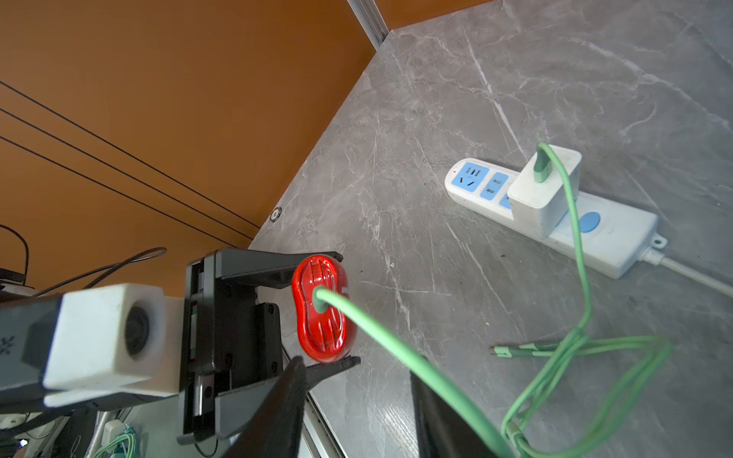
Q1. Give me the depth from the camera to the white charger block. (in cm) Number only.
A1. 20.5

